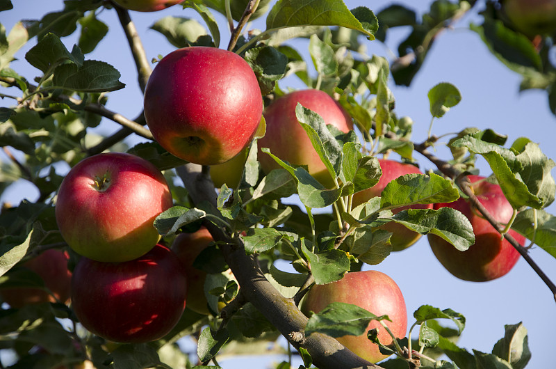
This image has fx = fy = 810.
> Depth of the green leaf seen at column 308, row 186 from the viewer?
roughly 20.7 in
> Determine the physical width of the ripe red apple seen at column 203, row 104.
roughly 3.2 in
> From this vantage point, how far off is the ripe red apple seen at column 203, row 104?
roughly 22.1 in
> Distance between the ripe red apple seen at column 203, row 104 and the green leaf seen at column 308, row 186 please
roughly 3.9 in
